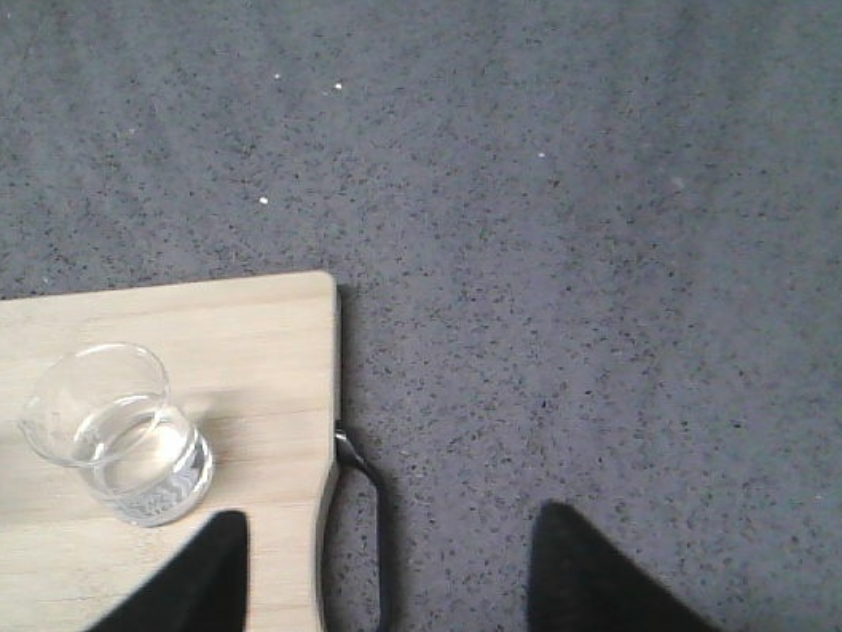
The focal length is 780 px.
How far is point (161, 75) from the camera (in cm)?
51.1
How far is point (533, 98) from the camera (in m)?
0.460
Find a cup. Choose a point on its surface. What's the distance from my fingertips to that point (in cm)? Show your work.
Where the fingertips would meet: pixel (403, 562), depth ≈ 11.7 cm
Cup: pixel (158, 477), depth ≈ 28.6 cm
Ahead = object depth - fingertip depth = 28.6 - 11.7 = 16.9 cm
Right of the fingertips ≈ -8.9 cm
Down from the fingertips ≈ 1.5 cm
Distance = sqrt(ahead^2 + right^2 + down^2) = sqrt(16.9^2 + (-8.9)^2 + 1.5^2) = 19.2 cm
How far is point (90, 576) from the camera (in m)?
0.296
